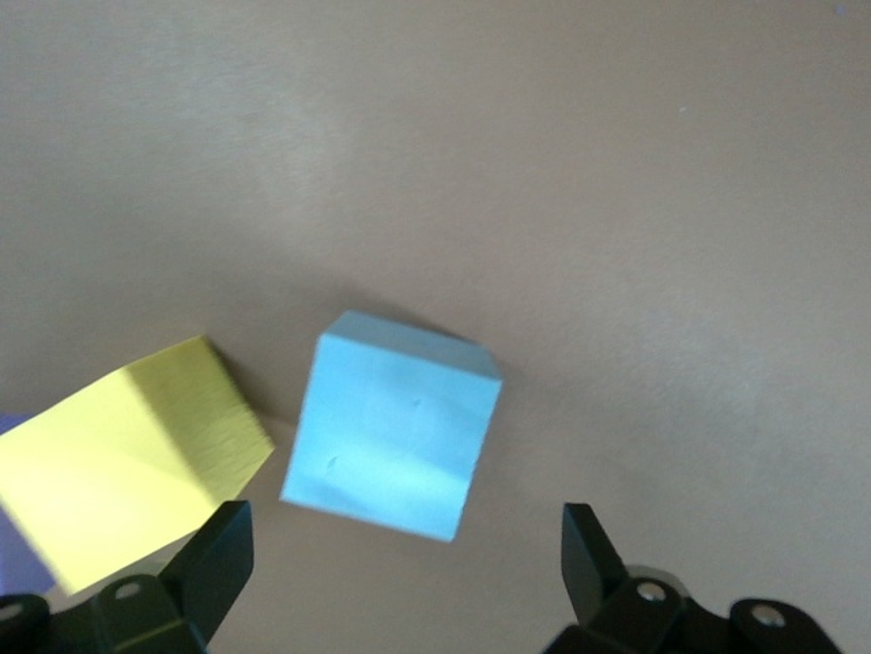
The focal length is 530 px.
1. Up or down, in the image from the gripper's camera, to point the fingers at the blue block seen at (400, 395)?
Up.
2. Up or down, in the image from the gripper's camera, to point the fingers at the yellow block seen at (128, 463)?
Up.
3. Up or down, in the image from the gripper's camera, to point the fingers at the purple block seen at (22, 571)?
Down.
4. What's the left-right separation from the fingertips to the yellow block seen at (128, 463)? Roughly is fine.
Left: 4 in.
